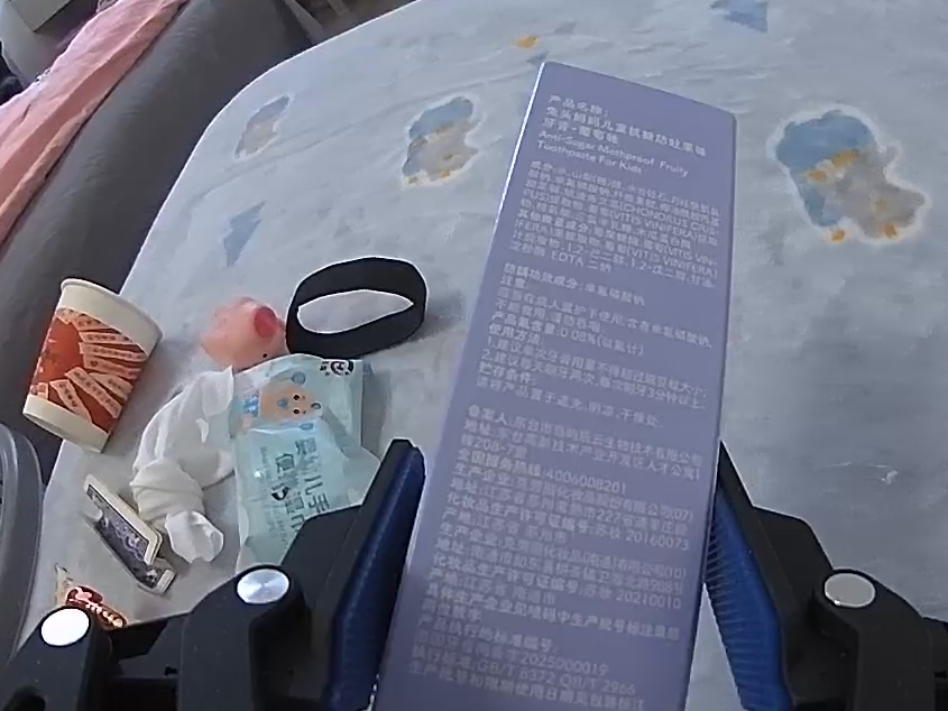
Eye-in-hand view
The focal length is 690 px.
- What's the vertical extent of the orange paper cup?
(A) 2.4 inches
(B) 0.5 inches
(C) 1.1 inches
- A
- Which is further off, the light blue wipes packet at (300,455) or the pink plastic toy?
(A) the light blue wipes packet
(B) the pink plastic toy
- B
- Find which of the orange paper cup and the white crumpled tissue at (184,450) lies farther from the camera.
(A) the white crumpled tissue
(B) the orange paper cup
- B
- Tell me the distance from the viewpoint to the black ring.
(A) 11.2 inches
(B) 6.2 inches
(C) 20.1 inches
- A
